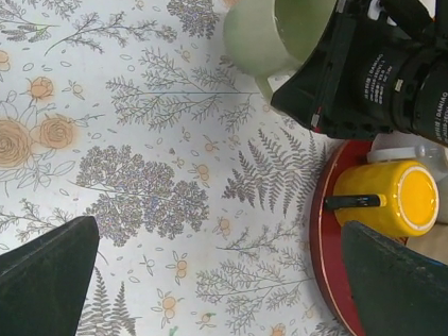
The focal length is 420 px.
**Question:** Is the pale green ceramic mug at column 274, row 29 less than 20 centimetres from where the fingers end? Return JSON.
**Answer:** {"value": false}

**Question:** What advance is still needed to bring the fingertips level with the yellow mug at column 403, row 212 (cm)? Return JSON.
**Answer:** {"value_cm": 16.9}

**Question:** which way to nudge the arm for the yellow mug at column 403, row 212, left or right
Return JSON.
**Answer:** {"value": "right"}

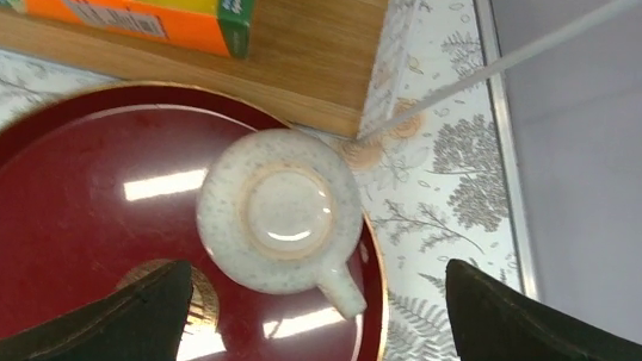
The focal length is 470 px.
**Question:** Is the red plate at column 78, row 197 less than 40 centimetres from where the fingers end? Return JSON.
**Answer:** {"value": true}

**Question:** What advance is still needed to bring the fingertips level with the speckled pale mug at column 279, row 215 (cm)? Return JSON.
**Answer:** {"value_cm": 7.4}

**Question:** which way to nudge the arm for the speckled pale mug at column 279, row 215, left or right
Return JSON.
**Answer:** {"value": "left"}

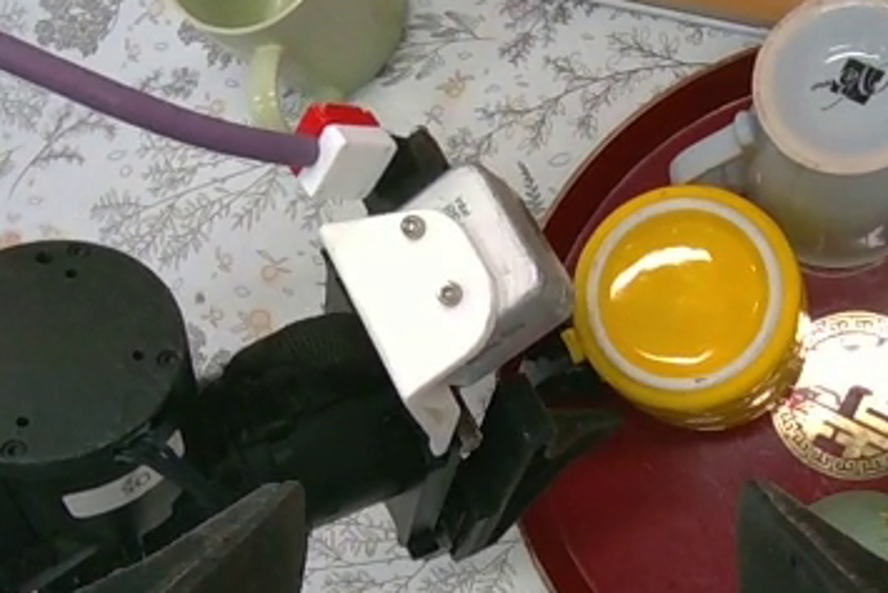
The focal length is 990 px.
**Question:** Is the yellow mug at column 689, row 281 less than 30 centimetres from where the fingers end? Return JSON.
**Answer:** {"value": true}

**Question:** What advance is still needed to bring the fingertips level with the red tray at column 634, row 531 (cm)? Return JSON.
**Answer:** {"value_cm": 14.5}

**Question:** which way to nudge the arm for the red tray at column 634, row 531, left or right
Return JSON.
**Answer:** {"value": "right"}

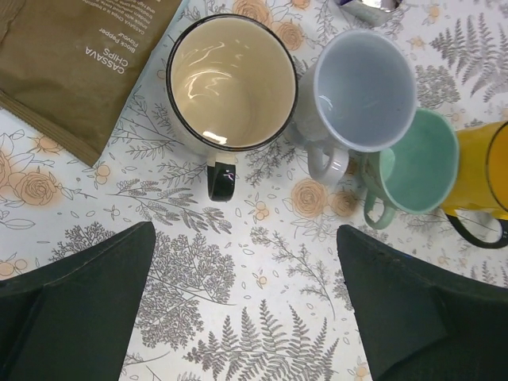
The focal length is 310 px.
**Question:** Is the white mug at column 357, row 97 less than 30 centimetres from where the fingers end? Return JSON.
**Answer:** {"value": true}

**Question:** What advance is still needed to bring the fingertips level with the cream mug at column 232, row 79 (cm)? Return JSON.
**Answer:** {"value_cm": 16.4}

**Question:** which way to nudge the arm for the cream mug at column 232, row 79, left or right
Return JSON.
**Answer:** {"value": "left"}

